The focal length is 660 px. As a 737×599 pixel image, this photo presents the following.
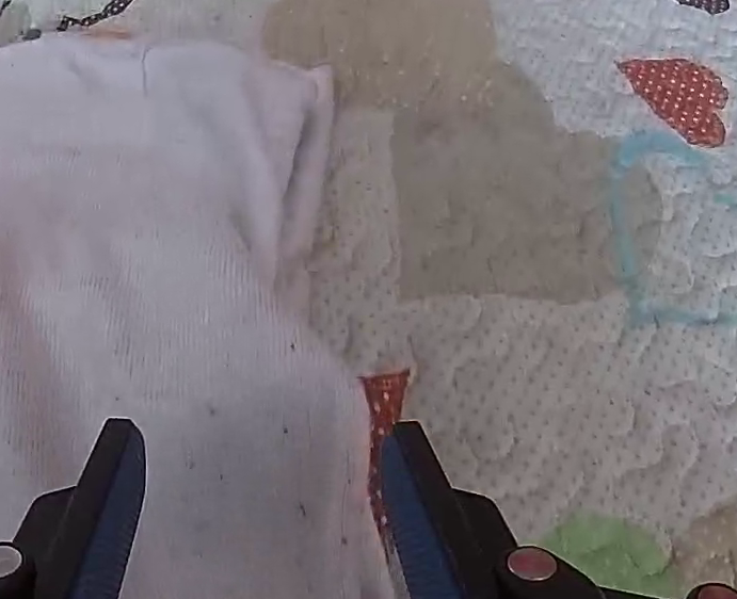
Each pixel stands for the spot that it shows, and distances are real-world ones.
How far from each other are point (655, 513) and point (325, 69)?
22.2 cm

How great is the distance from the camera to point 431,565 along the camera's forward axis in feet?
0.28

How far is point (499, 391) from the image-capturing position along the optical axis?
204 millimetres

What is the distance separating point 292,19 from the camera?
0.30m

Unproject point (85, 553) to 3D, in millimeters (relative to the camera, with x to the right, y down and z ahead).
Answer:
(-36, 35, 77)

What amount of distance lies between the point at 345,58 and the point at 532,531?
21.8 centimetres

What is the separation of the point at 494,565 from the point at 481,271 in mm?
158

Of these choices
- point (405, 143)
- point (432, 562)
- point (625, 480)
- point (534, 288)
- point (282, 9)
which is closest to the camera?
point (432, 562)

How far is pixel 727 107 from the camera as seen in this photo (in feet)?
0.91

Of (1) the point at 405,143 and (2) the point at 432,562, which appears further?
(1) the point at 405,143

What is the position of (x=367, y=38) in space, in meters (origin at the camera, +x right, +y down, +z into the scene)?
(0.002, -0.124, 0.296)

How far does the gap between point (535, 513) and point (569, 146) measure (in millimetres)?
154

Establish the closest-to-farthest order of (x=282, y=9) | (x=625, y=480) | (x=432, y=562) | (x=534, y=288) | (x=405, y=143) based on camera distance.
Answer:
(x=432, y=562)
(x=625, y=480)
(x=534, y=288)
(x=405, y=143)
(x=282, y=9)

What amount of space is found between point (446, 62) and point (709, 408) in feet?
0.61

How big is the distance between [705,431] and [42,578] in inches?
7.84

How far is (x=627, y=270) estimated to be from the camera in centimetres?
23.1

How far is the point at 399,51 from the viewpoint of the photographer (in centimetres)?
29.0

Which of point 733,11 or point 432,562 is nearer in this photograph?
point 432,562

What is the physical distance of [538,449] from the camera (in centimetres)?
19.3

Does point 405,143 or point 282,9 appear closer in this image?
point 405,143

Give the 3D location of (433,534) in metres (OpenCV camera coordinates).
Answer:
(0.010, 0.033, 0.088)

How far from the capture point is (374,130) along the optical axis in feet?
0.88

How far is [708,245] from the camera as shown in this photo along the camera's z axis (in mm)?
237
